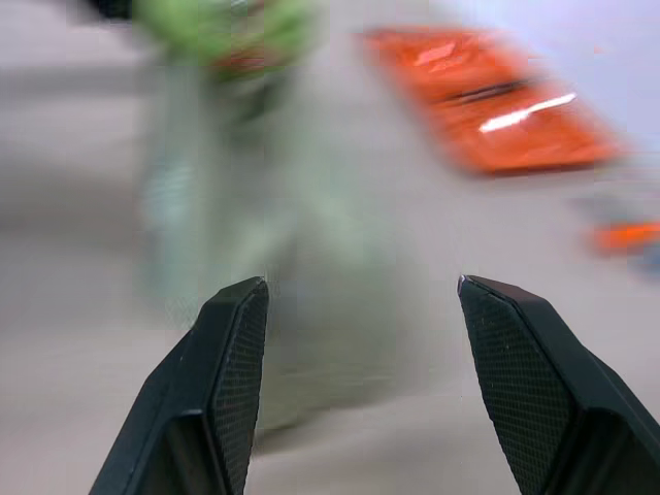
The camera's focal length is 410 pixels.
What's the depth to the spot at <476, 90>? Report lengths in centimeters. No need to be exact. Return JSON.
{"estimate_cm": 51}
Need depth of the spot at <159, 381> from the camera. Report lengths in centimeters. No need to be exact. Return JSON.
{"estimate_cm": 7}
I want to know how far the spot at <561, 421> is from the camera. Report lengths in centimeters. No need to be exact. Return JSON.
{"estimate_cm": 6}
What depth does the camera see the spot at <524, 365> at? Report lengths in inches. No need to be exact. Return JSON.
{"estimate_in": 3}
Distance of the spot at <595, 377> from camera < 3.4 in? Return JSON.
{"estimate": true}
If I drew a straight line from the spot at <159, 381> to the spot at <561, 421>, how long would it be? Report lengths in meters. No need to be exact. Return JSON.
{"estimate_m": 0.06}
